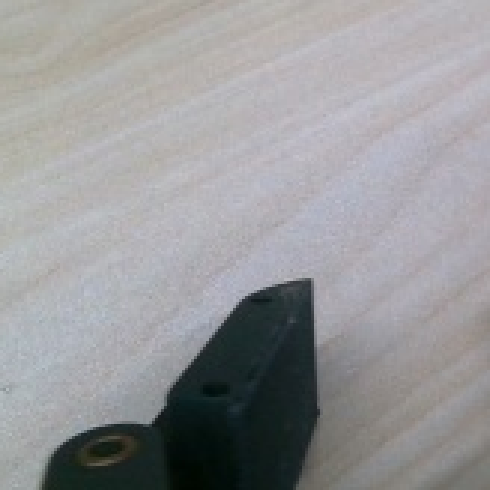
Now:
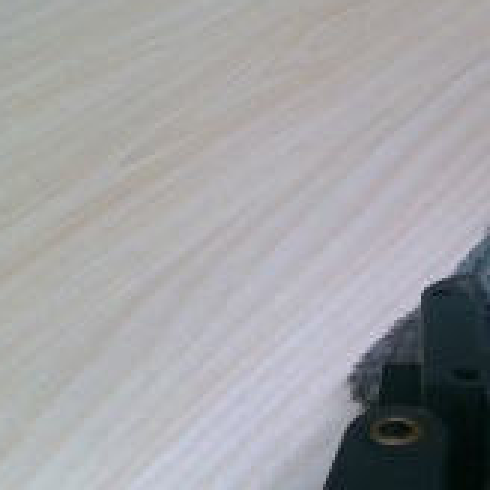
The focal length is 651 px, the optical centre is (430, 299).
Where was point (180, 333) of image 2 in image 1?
[425, 223]
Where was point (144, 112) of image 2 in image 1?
out of view
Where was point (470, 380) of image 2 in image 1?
on the gripper
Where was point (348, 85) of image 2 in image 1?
out of view
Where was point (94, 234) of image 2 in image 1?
[284, 5]
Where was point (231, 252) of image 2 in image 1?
out of view
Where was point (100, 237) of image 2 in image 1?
[294, 13]
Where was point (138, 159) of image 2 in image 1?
out of view
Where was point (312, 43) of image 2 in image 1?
out of view
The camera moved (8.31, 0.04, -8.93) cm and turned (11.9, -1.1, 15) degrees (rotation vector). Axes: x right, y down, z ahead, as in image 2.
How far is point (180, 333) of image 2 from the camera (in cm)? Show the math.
In image 1: (425, 223)
Lens distortion: small
Without the rotation = (425, 223) rotated by (-11.9, 1.1, -15) degrees = (436, 359)
Disparity in x = 436 - 180 = 256 px
Pixels from centre = 436 - 430 = 6 px
Depth = (focal length * move right - pixels from centre * move ahead) / disparity = (651 * 8.31 - 6 * (-8.93)) / 256 = (5409.81 - (-53.58)) / 256 = 5463.39 / 256 = 21.3 cm
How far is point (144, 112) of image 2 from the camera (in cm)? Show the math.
In image 1: out of view, so can't triangulate
Estimated depth ~ 27.2 cm
